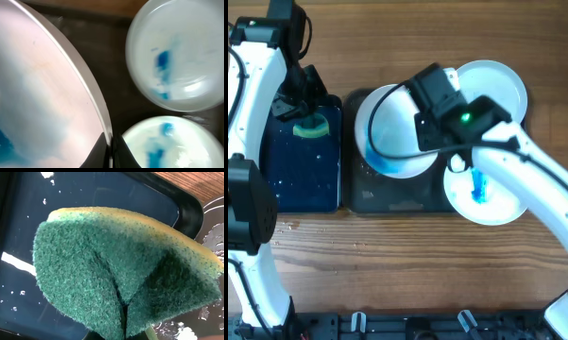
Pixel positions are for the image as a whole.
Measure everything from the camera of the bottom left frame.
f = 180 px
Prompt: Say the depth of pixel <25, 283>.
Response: 21.8 centimetres.

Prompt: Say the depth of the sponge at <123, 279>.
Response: 6.8 centimetres.

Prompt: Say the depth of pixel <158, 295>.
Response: 6.6 centimetres.

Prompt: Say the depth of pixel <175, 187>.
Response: 14.3 centimetres.

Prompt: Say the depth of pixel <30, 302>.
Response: 23.0 centimetres.

